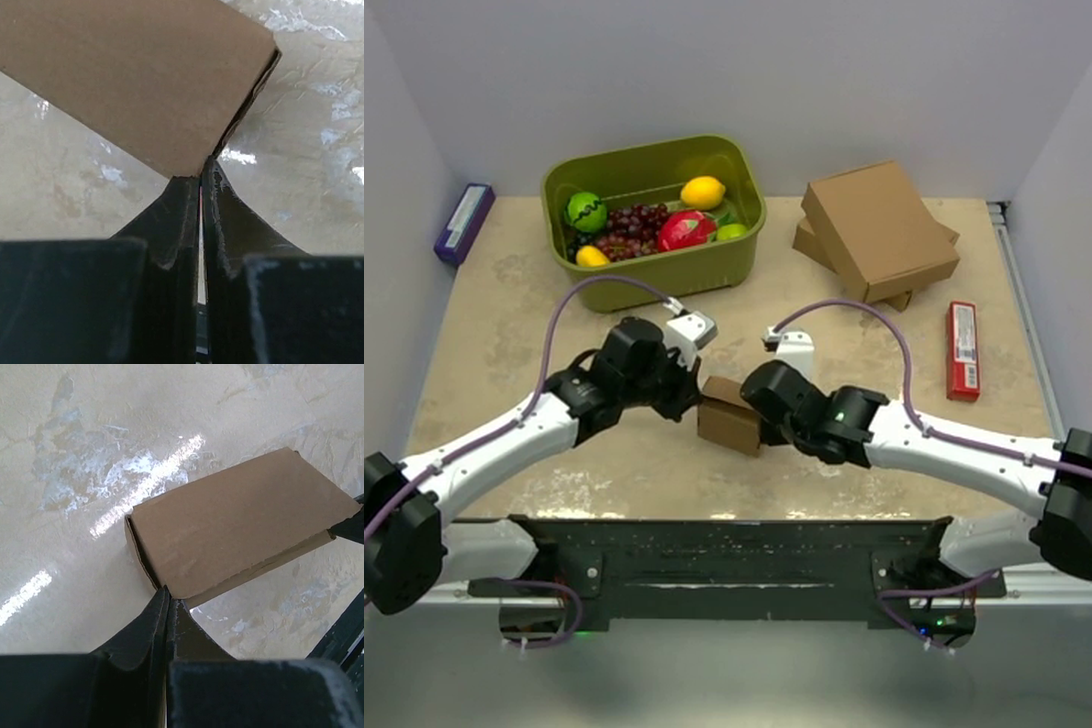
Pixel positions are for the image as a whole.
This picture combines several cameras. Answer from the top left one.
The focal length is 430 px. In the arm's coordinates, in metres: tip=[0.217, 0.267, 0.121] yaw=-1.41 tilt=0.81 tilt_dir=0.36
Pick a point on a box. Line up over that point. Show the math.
Box: pixel (91, 34)
Going straight down, the gripper lands at: (239, 131)
Error right in the picture ≈ -0.036 m
Error up in the picture ≈ 0.045 m
Picture right, in the arm's axes = (cos(yaw), sin(yaw)) = (cos(-1.41), sin(-1.41)) = (0.160, -0.987)
Picture up, in the arm's axes = (-sin(yaw), cos(yaw)) = (0.987, 0.160)
Move = error right × picture right + error up × picture up = -0.036 × (0.160, -0.987) + 0.045 × (0.987, 0.160) = (0.039, 0.043) m
Target = tip + move = (0.217, 0.267) + (0.039, 0.043) = (0.256, 0.310) m
Length of the move = √(0.039² + 0.043²) = 0.058 m
Lined up to begin with (within 0.02 m)? 0.058 ≥ 0.02, so no
